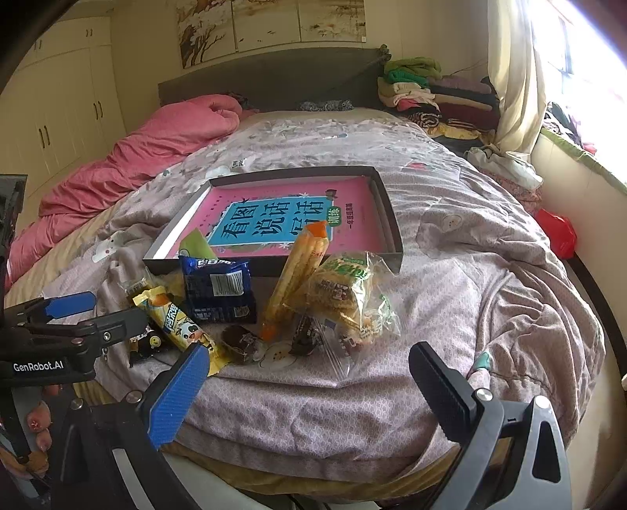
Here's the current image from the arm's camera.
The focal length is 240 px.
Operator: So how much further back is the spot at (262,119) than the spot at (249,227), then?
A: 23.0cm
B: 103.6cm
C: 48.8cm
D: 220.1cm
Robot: B
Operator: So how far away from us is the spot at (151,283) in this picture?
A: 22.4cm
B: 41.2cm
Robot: A
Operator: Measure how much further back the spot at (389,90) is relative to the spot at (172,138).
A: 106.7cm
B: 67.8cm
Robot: B
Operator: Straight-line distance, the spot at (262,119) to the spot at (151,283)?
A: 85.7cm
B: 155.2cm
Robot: B
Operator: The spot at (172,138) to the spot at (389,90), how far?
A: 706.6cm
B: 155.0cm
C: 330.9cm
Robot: B
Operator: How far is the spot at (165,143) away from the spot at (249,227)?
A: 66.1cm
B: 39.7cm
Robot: A
